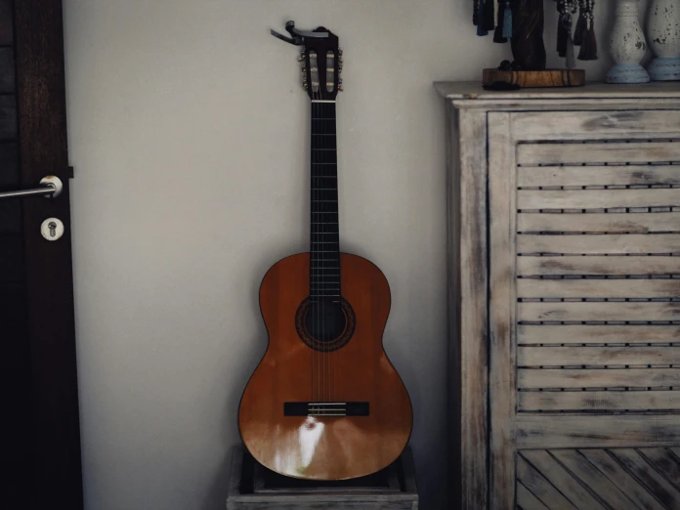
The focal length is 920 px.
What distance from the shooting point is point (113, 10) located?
2770mm

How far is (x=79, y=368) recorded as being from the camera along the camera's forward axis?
2.91m

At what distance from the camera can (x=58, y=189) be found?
2667 millimetres

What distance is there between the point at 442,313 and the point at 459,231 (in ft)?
1.71

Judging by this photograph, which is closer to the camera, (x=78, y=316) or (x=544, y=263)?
(x=544, y=263)

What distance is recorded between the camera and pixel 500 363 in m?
2.46

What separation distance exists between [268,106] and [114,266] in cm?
69

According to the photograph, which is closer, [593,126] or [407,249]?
[593,126]

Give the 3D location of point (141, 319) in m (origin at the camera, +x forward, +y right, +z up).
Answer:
(2.90, -0.63, -0.21)

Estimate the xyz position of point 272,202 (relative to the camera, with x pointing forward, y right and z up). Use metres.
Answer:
(2.84, -0.21, 0.16)

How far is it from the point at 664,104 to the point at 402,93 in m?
0.79

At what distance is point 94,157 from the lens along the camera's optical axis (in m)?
2.82

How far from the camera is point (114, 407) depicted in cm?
293

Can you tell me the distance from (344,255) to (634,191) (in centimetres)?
82

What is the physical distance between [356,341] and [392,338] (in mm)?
271

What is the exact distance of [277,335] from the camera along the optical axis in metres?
2.66

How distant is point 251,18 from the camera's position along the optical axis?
2765 mm

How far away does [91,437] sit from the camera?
2.94 meters

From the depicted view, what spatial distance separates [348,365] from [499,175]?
2.34ft

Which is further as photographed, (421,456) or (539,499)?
(421,456)

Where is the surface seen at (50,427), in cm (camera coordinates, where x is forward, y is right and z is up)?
(277, -87, -52)
